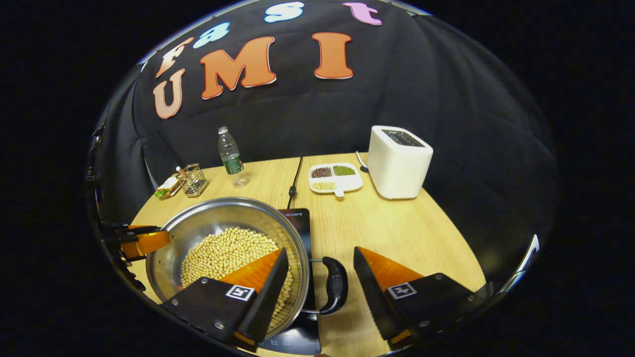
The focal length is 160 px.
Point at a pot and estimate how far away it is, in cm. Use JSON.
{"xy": [218, 220], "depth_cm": 22.7}
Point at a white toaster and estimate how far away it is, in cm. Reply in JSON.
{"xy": [400, 160], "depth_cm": 29.5}
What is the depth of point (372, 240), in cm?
28.3
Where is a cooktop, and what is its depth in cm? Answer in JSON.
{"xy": [299, 220], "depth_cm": 29.3}
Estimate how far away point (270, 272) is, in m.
0.09
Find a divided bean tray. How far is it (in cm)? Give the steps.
Location: (335, 178)
Opposite edges: (308, 182), (361, 178)
Size in the image = √((361 - 308)² + (182 - 178)²) = 53 px
True size ≈ 15.4 cm
Depth = focal length × true size / size in the image = 160 × 15.4 / 53 = 46.5 cm
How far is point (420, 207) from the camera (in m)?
0.34
